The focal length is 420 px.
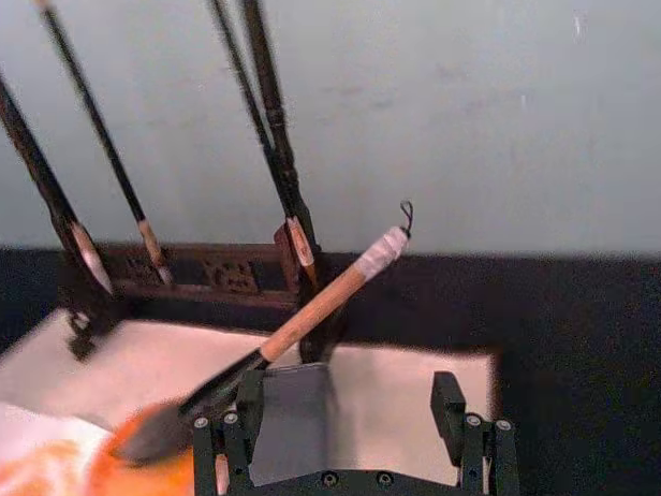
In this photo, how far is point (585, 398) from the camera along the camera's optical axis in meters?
0.281

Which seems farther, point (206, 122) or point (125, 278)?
point (206, 122)

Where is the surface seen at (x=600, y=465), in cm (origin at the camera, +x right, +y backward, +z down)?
(15.8, -24.5, 12.8)

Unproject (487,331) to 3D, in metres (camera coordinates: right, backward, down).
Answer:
(0.130, -0.348, 0.069)

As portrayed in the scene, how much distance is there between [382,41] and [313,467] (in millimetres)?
339

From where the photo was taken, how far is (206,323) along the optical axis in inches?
16.89

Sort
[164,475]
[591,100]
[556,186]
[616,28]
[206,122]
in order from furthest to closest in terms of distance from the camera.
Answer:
[206,122] > [556,186] > [591,100] > [616,28] > [164,475]

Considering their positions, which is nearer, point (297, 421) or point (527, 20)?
point (297, 421)

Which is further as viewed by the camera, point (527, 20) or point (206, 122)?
point (206, 122)

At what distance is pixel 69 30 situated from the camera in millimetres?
471

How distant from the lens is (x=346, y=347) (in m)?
0.365

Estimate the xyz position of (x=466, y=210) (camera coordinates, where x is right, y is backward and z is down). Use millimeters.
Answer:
(139, -432, -38)

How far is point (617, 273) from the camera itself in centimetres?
37.6

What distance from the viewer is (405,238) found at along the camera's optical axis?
0.237 metres

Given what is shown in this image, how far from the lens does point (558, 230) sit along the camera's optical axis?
41.2cm

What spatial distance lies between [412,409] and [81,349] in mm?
333

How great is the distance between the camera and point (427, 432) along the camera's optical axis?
281 mm

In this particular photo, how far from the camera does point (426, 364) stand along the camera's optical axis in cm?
33.0

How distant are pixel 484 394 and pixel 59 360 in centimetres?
41.3

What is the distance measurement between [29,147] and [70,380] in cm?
21.9

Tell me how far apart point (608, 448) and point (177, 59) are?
0.500m

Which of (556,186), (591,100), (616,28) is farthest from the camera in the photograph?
(556,186)

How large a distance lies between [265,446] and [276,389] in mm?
38
